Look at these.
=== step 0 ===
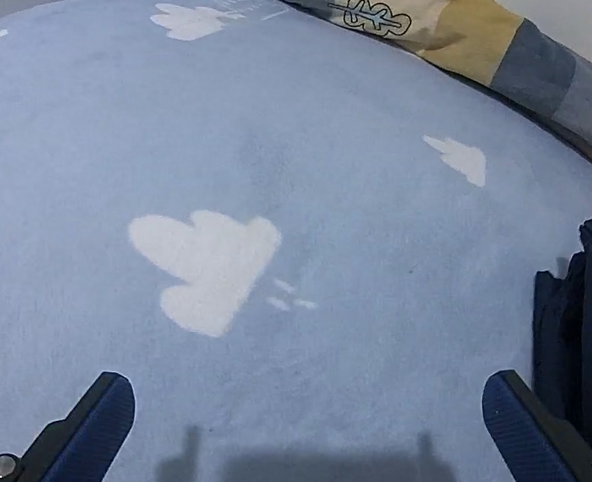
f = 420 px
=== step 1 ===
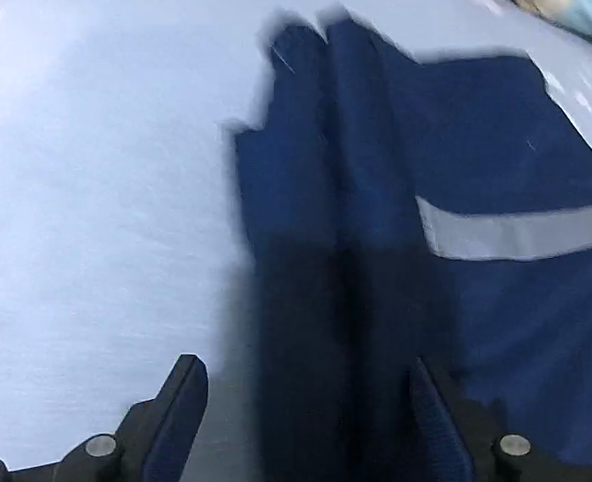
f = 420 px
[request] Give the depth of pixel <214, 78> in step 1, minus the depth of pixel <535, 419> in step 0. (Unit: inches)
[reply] 7.9 inches.
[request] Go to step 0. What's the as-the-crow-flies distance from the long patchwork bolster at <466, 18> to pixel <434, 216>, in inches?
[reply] Approximately 15.5 inches.
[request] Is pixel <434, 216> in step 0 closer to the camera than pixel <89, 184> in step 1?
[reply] No.
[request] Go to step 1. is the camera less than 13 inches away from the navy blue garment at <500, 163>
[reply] Yes.
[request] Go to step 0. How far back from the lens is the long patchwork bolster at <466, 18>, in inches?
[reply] Approximately 20.9 inches.
